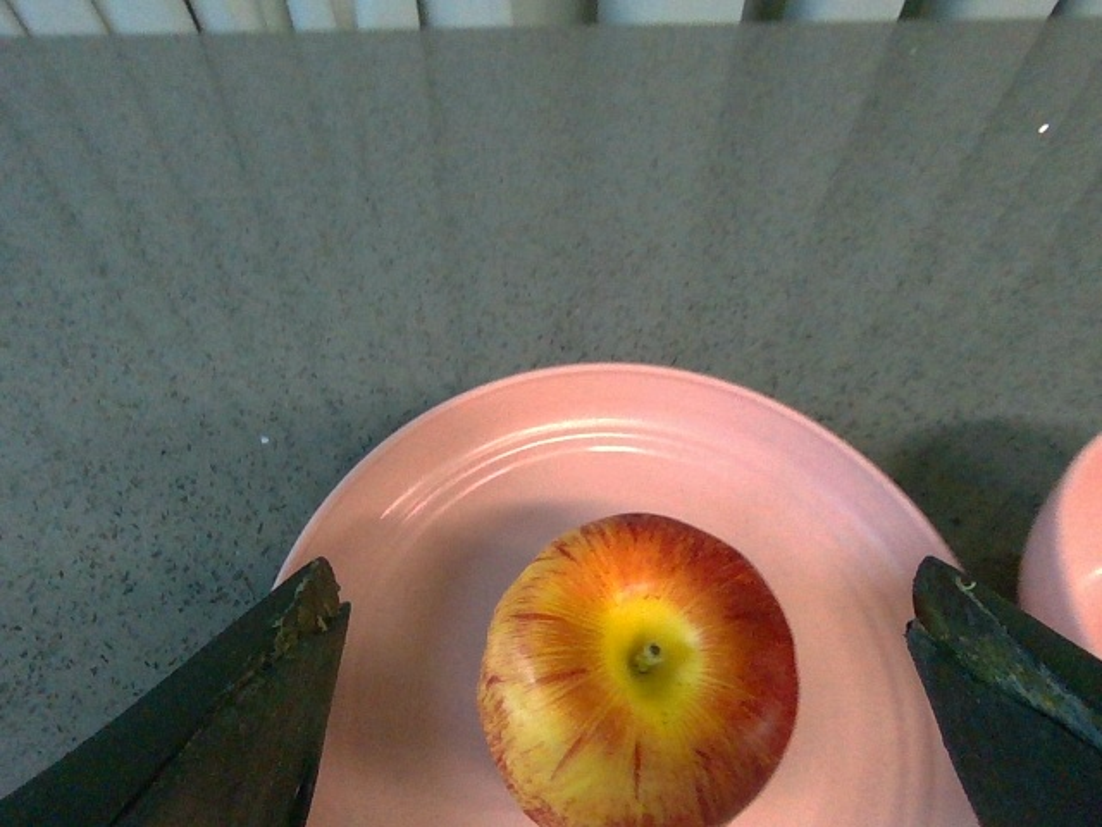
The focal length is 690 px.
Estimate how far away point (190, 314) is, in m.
0.288
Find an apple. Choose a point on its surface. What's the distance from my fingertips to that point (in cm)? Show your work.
Where the fingertips would meet: at (610, 568), depth: about 10.2 cm
Apple: at (641, 684), depth: about 13.2 cm
Forward = object depth - fingertip depth = 13.2 - 10.2 = 3.0 cm
Right of the fingertips: about 0.9 cm
Down from the fingertips: about 2.9 cm
Straight-line distance = sqrt(forward^2 + right^2 + down^2) = sqrt(3.0^2 + 0.9^2 + 2.9^2) = 4.3 cm
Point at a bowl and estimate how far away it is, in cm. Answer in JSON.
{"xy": [1061, 560], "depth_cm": 16.4}
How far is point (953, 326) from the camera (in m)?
0.293
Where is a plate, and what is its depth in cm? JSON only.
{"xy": [434, 524], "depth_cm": 21.3}
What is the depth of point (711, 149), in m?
0.375
